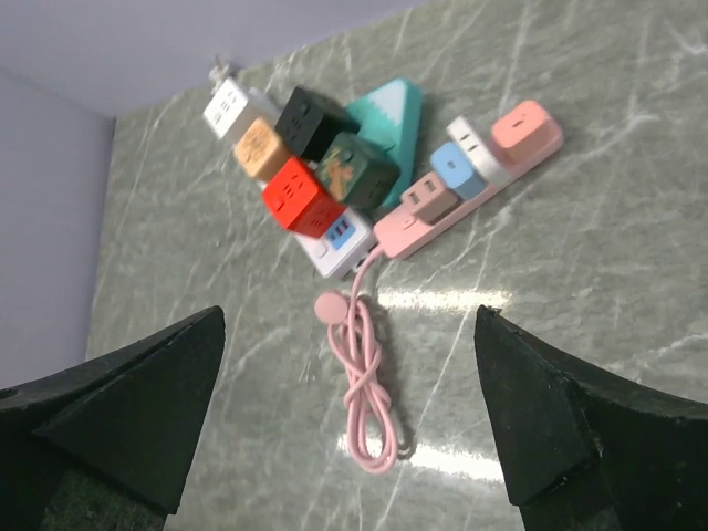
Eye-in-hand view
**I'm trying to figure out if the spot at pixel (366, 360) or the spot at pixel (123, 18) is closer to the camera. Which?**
spot at pixel (366, 360)

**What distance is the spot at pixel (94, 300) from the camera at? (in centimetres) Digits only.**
79.1

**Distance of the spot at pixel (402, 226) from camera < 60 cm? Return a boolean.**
True

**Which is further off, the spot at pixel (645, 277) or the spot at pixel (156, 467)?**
spot at pixel (645, 277)

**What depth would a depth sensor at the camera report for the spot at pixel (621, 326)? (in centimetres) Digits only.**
36.5

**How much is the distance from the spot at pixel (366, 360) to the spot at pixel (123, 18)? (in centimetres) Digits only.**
54.8

